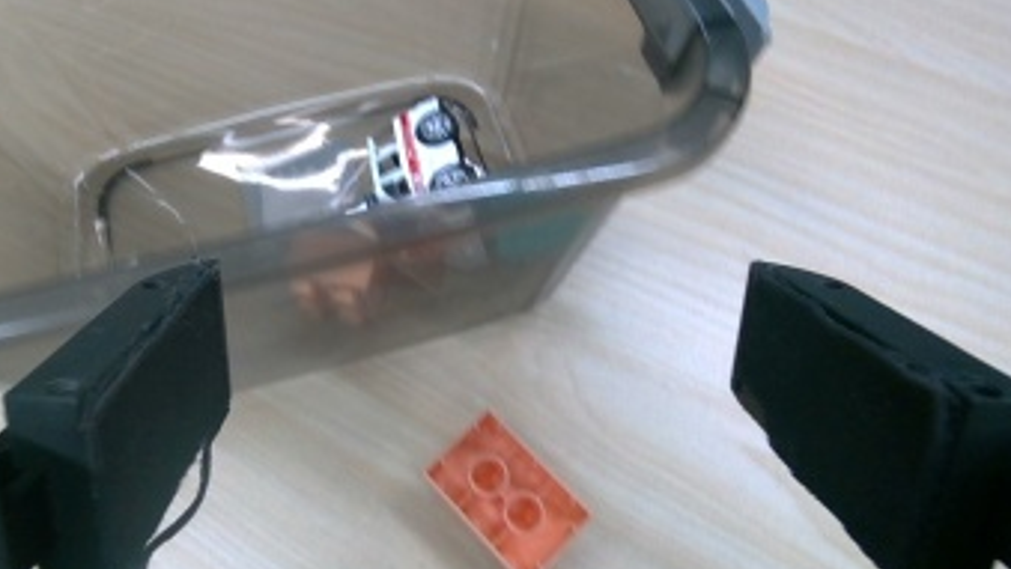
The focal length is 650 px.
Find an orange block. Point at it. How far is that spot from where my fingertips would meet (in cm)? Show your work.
Where the fingertips would meet: at (476, 287), depth ≈ 11.2 cm
Orange block: at (517, 504), depth ≈ 21.0 cm
Ahead = object depth - fingertip depth = 21.0 - 11.2 = 9.8 cm
Right of the fingertips ≈ 2.1 cm
Down from the fingertips ≈ 7.7 cm
Total distance = √(ahead² + right² + down²) = √(9.8² + 2.1² + 7.7²) = 12.6 cm
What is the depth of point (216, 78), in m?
0.315
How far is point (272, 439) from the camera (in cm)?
24.0
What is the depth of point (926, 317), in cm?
25.8
